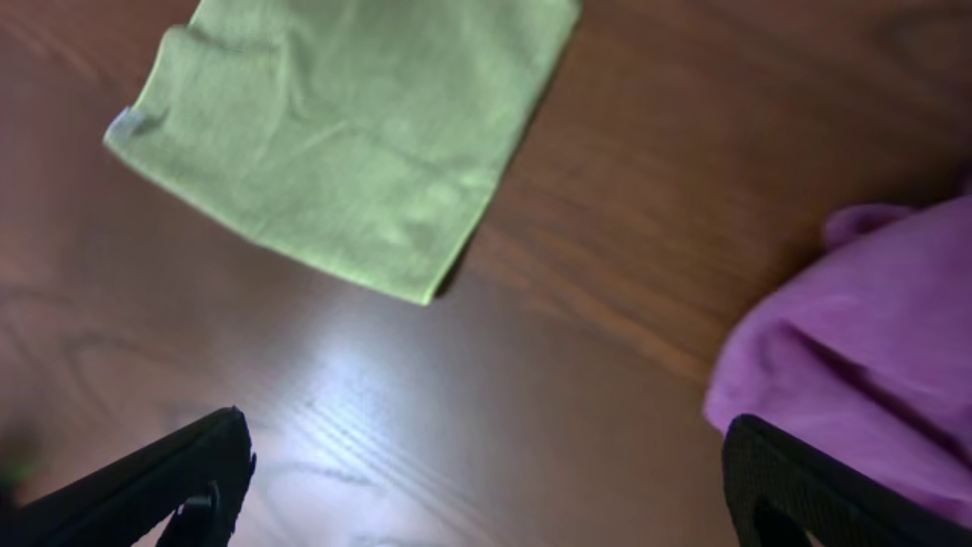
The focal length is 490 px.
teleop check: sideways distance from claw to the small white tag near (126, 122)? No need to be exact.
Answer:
For the small white tag near (126, 122): 29 centimeters to the left.
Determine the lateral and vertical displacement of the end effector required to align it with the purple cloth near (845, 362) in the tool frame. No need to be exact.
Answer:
The in-plane displacement from the gripper axis to the purple cloth near (845, 362) amounts to 21 centimeters to the right and 9 centimeters down.
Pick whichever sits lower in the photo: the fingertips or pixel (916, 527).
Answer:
In the photo, pixel (916, 527) appears lower than the fingertips.
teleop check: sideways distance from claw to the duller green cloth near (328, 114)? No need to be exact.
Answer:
For the duller green cloth near (328, 114): 12 centimeters to the left.
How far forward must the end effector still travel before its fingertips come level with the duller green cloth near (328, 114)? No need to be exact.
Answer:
I'd say 32 centimeters.
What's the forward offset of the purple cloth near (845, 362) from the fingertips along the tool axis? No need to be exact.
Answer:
About 17 centimeters along the axis.
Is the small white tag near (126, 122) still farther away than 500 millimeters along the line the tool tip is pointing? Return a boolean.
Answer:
False
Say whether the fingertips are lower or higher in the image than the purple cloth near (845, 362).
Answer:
In the image, the fingertips appear lower than the purple cloth near (845, 362).
